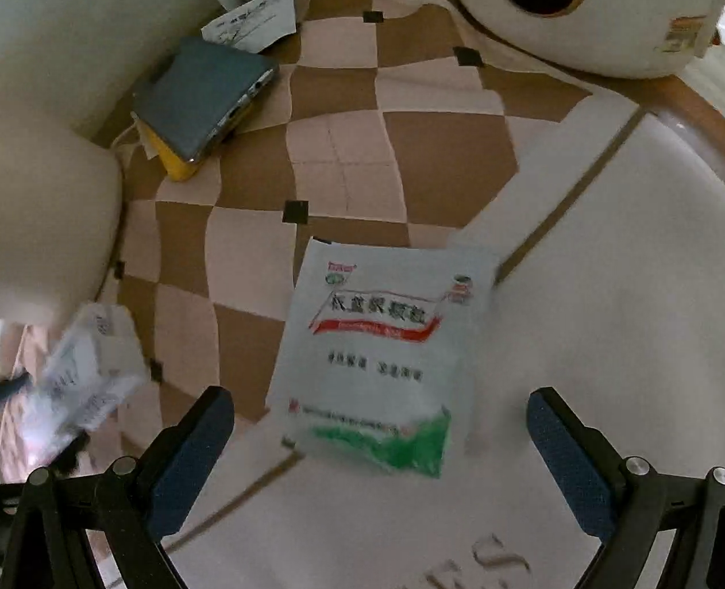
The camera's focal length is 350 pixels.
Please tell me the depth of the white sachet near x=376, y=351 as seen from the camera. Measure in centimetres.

12.5 centimetres

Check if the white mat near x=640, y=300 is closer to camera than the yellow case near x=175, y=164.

Yes

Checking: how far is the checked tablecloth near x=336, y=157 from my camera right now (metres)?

0.151 metres

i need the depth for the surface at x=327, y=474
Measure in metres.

0.129 metres

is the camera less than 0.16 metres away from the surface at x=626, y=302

Yes

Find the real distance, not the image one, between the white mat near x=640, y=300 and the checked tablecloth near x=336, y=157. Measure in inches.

5.5 inches

